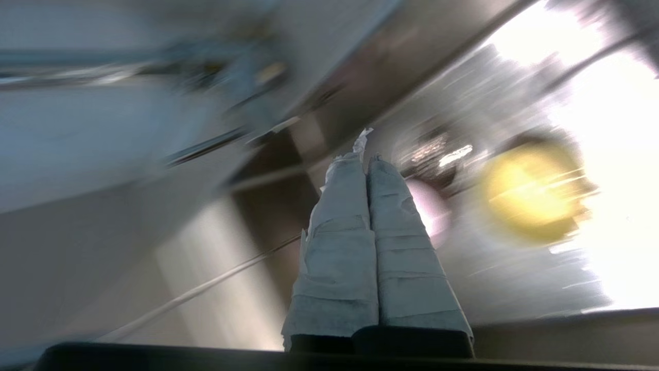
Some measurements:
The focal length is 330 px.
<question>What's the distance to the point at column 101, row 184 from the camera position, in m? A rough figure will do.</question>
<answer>About 0.57 meters.</answer>
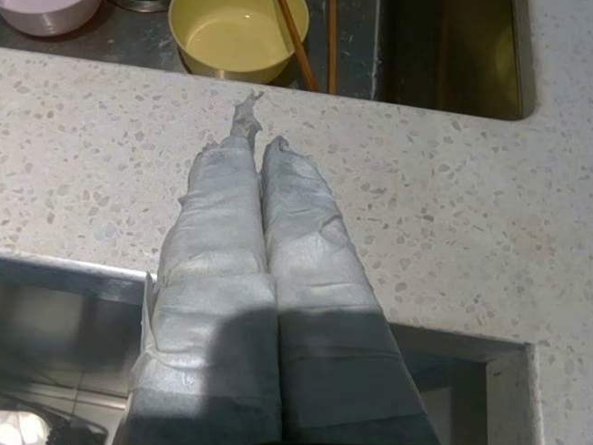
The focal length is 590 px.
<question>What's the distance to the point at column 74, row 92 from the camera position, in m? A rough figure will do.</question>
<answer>About 0.25 meters.</answer>
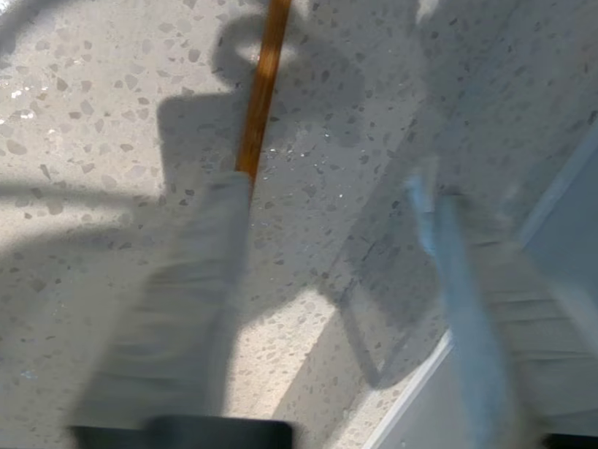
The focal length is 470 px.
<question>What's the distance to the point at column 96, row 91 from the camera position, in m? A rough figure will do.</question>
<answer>About 0.13 meters.</answer>
